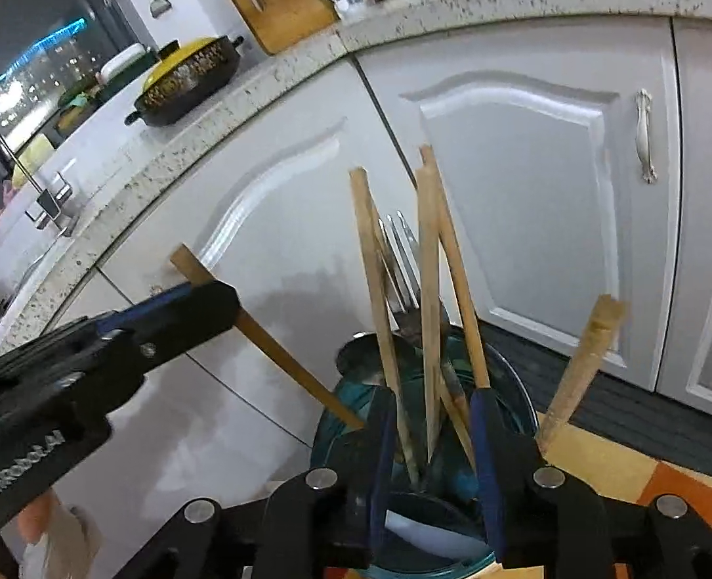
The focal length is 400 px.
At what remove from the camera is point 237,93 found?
0.450 metres

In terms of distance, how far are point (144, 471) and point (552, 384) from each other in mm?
803

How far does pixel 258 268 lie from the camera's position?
22.61 inches

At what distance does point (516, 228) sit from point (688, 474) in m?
0.468

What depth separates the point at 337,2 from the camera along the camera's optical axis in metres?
0.691

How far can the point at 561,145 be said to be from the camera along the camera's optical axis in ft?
1.326

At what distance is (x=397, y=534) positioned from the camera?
18.7cm

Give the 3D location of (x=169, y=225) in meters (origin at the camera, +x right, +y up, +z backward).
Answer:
(-0.241, 0.081, -0.475)

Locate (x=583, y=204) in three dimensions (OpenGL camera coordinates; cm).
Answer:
(28.1, 11.1, -44.3)

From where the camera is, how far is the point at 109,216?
1.329ft

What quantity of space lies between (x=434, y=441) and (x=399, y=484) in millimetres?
35

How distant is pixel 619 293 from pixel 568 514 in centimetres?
56.0

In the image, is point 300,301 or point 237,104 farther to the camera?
point 300,301

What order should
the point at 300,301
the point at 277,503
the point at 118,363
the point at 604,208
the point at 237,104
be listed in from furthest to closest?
the point at 300,301
the point at 237,104
the point at 604,208
the point at 118,363
the point at 277,503

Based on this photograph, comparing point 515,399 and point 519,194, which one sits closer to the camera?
point 515,399

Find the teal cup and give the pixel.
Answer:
(503, 391)

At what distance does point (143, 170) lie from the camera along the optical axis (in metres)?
0.414

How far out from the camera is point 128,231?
44.1 cm
